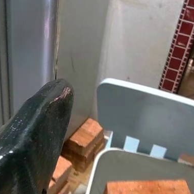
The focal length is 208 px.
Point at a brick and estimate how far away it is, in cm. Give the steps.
Position in the image: (145, 193)
Edge pixels: (105, 192), (190, 192)
Apparent size = 190 - 105 = 85 px
Actual size ≈ 20.7 cm
Depth = focal length · actual size / apparent size = 208 · 20.7 / 85 = 50.7 cm
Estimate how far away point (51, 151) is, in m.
0.072
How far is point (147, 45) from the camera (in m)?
0.890
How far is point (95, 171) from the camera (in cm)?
56.4
